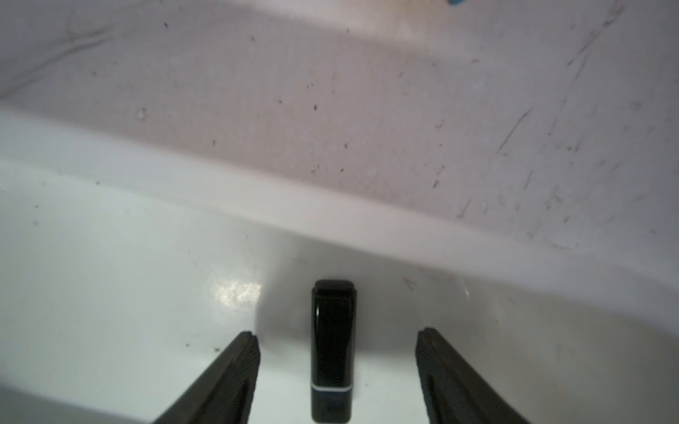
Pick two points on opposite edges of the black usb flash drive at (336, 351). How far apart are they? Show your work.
Physical size ≈ 1.7 cm
Edge pixels: (311, 351), (354, 352)
Size in pixels = √((354 - 311)² + (352 - 351)²) = 43 px
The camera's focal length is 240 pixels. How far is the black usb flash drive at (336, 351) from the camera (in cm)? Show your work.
Depth = focal length × physical size / size in pixels = 240 × 1.7 / 43 = 9.5 cm
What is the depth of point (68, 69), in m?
0.09
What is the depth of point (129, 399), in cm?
10.9
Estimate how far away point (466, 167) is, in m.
0.09
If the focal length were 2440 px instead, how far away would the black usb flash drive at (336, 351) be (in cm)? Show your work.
Depth = focal length × physical size / size in pixels = 2440 × 1.7 / 43 = 96.5 cm
